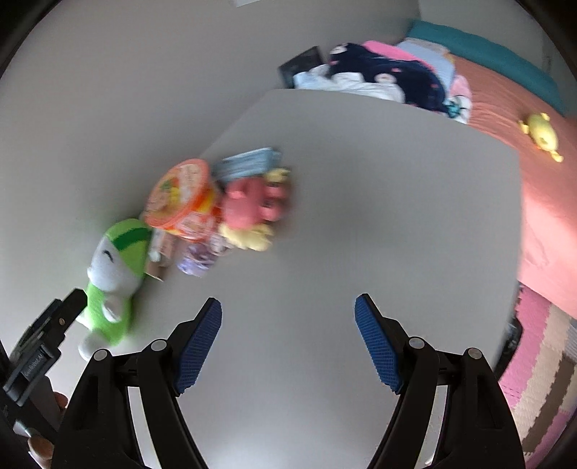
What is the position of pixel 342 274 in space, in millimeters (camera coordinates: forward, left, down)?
(193, -49, 28)

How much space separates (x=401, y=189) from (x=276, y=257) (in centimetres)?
15.1

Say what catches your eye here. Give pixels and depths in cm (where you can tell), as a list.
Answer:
- plush rabbit (112,274): 20.8 cm
- plush crab (252,209): 20.7 cm
- bed (541,187)
- cup (180,196): 21.4 cm
- table (361,223): 20.8 cm

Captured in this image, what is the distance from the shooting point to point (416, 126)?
240 millimetres

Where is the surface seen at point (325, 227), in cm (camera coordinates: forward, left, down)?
(21.8, -3.8, -1.5)

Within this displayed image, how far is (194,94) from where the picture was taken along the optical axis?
0.290m

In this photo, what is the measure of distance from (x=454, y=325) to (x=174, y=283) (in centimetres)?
30.3

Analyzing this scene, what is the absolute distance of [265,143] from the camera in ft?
1.010

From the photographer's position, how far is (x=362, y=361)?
0.155m

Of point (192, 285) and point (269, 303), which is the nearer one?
point (269, 303)

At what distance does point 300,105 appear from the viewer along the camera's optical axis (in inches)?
13.14

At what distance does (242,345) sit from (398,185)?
0.744 ft

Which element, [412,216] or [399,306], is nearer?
[399,306]

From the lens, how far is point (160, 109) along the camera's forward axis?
260 millimetres

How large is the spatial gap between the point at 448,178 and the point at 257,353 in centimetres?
27.3

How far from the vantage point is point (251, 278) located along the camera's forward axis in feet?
0.718

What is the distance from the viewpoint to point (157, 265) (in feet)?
0.834

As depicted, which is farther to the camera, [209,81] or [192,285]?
[209,81]
